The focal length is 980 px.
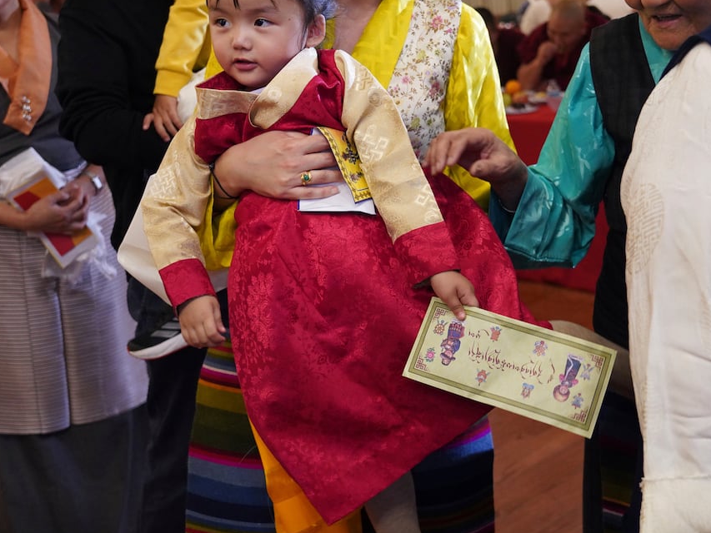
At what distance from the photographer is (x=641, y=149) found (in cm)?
105

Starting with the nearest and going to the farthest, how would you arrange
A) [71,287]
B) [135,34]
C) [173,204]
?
[173,204] < [135,34] < [71,287]

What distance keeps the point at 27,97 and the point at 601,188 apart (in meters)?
1.61

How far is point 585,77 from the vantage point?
58.1 inches

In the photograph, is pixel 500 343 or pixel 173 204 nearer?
pixel 500 343

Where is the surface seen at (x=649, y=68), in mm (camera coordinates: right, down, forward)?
(432, -290, 1407)

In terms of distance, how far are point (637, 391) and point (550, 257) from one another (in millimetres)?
495

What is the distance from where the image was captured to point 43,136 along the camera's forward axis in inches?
102

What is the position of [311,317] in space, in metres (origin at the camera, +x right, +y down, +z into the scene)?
(-0.06, 0.07, 1.36)

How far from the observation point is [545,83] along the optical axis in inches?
247

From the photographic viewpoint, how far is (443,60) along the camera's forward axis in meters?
1.53

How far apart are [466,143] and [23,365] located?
1682 millimetres

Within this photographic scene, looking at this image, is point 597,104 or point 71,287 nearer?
point 597,104

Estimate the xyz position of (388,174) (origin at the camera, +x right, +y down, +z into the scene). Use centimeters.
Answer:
(5, -13, 137)

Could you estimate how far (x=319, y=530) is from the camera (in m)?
1.48

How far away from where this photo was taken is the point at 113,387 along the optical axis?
274 cm

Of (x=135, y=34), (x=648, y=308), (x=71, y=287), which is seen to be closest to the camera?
(x=648, y=308)

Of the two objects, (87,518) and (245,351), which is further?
(87,518)

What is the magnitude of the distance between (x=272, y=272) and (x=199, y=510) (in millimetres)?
499

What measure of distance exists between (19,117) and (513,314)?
164 centimetres

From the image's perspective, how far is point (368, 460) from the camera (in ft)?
4.47

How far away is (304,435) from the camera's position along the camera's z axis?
138 cm

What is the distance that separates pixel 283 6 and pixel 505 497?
1.96 metres
